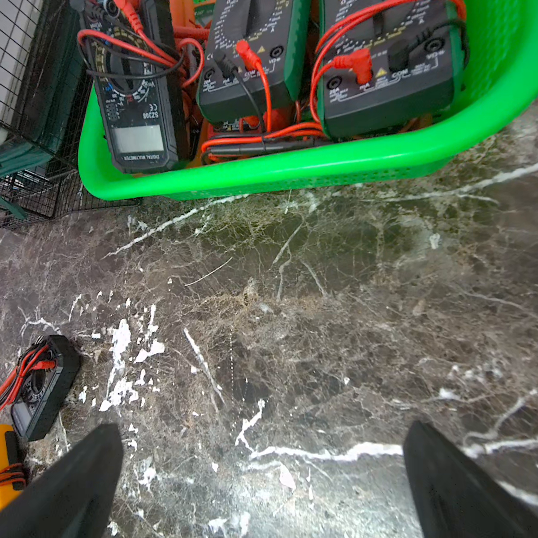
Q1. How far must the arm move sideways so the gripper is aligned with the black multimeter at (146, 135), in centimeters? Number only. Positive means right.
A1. -9

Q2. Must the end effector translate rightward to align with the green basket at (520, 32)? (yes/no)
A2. Yes.

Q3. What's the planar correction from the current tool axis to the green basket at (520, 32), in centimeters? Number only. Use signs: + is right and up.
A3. (12, 12)

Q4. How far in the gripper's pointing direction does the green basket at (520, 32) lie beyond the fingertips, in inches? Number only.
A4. 5

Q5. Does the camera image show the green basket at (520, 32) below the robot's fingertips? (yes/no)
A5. No.

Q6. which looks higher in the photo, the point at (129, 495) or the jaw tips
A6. The jaw tips.

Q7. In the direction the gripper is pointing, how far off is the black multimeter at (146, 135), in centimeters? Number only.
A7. 20

